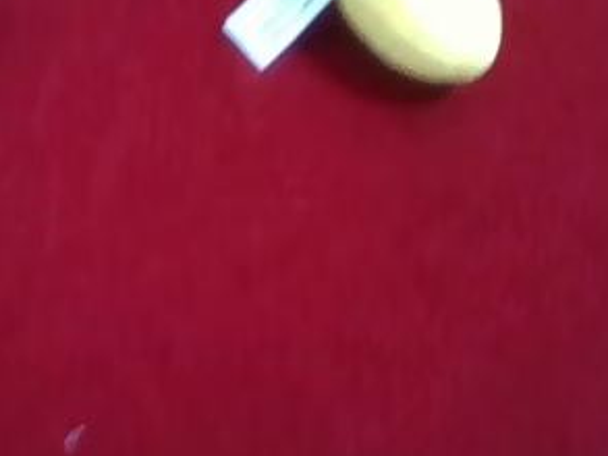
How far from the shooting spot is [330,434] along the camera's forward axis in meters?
0.375

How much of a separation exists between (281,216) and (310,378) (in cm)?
5.2

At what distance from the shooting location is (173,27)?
41.9 centimetres

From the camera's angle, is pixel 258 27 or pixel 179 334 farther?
pixel 258 27

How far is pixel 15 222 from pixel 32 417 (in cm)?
6.2

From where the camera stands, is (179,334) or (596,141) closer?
(179,334)

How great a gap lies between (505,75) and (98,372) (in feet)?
0.543

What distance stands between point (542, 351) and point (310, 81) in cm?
11.3

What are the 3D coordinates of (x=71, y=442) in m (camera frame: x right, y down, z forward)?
(-0.067, 0.062, 0.366)

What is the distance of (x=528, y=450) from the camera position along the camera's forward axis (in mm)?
379

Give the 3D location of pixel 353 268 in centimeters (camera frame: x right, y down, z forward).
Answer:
(1.5, 1.2, 39.5)

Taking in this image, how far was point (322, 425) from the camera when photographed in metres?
0.375

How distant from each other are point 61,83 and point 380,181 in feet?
0.357

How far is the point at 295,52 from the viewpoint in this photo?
420 mm

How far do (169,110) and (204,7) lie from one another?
41 millimetres

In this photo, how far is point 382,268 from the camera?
396 mm

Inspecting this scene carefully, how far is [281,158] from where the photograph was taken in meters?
0.406

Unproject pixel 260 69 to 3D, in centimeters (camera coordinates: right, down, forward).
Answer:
(-1.4, -5.3, 41.7)

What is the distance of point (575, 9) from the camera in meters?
0.436

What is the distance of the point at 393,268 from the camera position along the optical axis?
396 mm

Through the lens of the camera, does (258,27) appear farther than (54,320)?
Yes
